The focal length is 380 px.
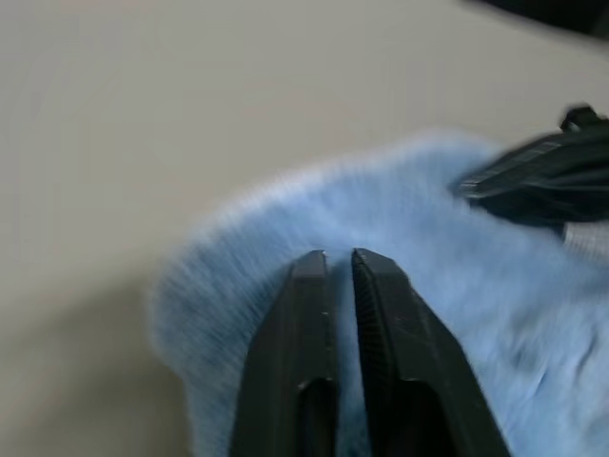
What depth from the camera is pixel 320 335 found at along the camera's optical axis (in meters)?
0.07

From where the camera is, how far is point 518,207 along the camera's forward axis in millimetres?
137

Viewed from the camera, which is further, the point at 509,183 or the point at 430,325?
the point at 509,183

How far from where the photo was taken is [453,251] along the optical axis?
12.4cm

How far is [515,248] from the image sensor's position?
0.14 m

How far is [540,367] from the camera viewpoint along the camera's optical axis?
0.10 meters

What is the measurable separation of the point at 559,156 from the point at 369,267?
0.10 metres

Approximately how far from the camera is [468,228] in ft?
0.43

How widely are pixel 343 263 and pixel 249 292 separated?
29mm

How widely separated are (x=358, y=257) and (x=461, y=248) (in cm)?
5.5

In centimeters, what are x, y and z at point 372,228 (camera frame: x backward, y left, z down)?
(-11.6, -2.1, 0.0)

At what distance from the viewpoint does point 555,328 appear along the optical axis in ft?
0.37

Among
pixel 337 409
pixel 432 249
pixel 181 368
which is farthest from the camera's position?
pixel 432 249

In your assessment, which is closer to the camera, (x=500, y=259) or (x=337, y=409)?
(x=337, y=409)

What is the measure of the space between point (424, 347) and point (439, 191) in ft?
0.28

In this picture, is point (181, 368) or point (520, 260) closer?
point (181, 368)

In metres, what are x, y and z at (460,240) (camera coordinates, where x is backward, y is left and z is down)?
(-0.127, -0.053, 0.003)

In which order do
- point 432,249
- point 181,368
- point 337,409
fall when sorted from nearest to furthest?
point 337,409 < point 181,368 < point 432,249

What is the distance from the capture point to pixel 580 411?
0.09 meters

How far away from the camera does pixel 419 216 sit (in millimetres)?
126

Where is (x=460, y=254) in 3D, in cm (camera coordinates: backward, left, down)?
(-12.4, -5.1, 0.8)

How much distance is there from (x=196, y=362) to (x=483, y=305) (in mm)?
86

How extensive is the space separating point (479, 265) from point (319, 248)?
0.06 metres
